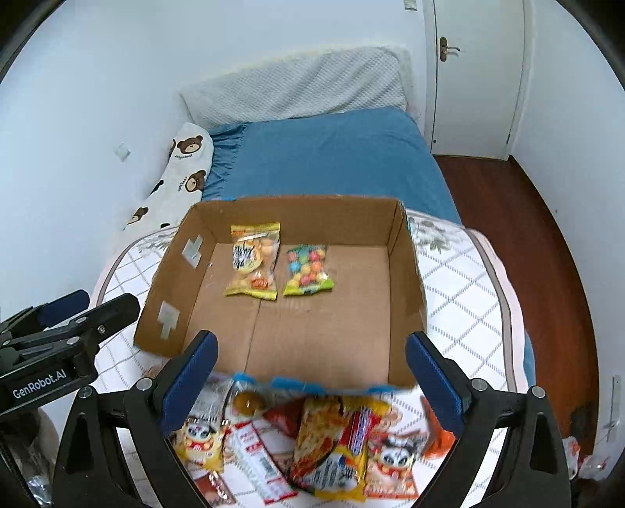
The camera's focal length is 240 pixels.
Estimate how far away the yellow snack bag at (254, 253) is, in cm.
38.4
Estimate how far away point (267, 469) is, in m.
0.24
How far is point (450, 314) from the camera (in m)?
0.31
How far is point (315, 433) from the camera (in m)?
0.25
